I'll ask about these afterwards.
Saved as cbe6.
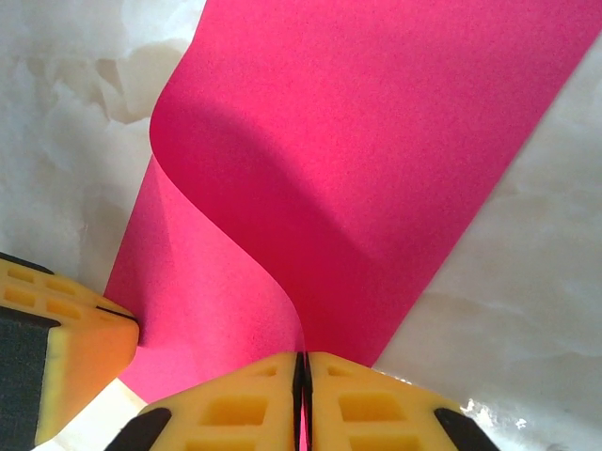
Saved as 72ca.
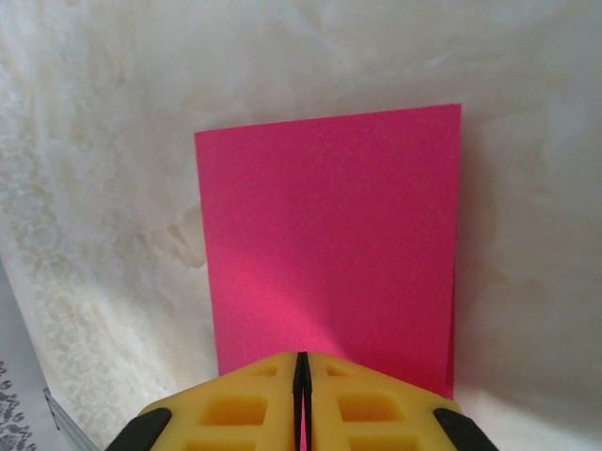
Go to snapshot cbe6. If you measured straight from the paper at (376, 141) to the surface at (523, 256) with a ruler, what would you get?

4.6 centimeters

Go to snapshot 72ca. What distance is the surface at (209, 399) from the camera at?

6.8 centimeters

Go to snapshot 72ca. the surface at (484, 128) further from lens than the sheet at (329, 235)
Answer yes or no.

No

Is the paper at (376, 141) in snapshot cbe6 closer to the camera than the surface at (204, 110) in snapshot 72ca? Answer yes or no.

Yes

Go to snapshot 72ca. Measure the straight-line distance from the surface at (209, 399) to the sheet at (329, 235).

4.8 centimeters

